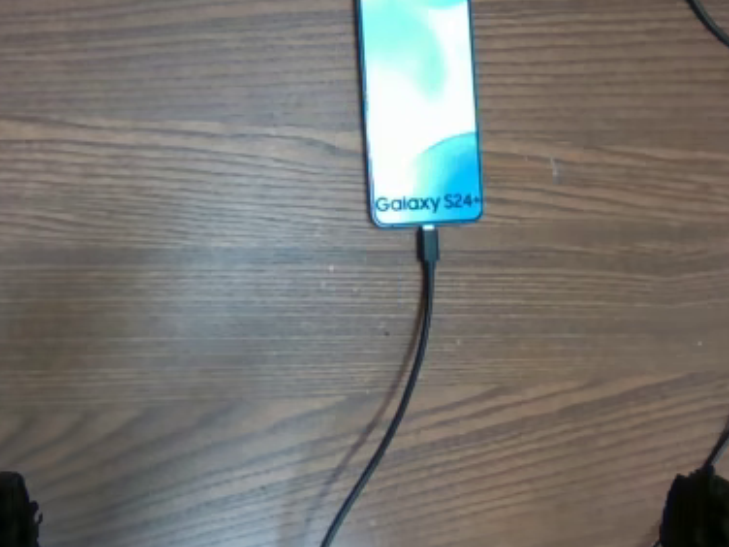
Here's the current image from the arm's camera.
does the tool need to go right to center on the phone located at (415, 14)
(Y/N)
Y.
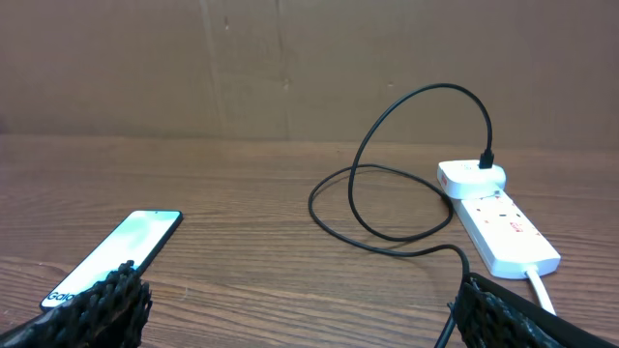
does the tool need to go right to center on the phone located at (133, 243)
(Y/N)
N.
